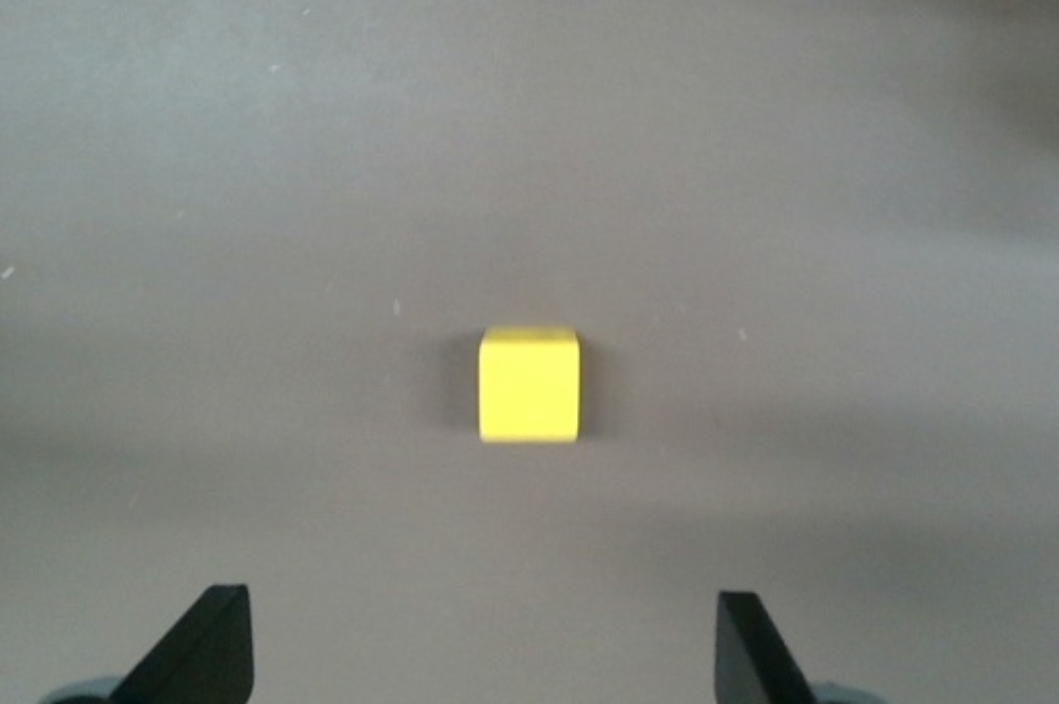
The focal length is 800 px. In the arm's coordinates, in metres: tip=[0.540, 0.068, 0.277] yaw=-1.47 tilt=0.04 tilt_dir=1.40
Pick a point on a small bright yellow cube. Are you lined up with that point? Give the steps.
Small bright yellow cube: pixel (527, 365)
Where the gripper would land: (534, 391)
Offset right in the image: about -0.003 m
Offset up in the image: about 0.013 m
Image right, in the arm's axes = (cos(yaw), sin(yaw)) = (cos(-1.47), sin(-1.47)) = (0.101, -0.995)
Image up, in the arm's axes = (-sin(yaw), cos(yaw)) = (0.995, 0.101)
Move = offset right * image right + offset up * image up = -0.003 * (0.101, -0.995) + 0.013 * (0.995, 0.101) = (0.013, 0.004) m
New position = tip + move = (0.540, 0.068) + (0.013, 0.004) = (0.553, 0.072) m
Distance to move = sqrt(0.013^2 + 0.004^2) = 0.014 m
Lined up (within 0.02 m)? 0.014 < 0.02, so yes
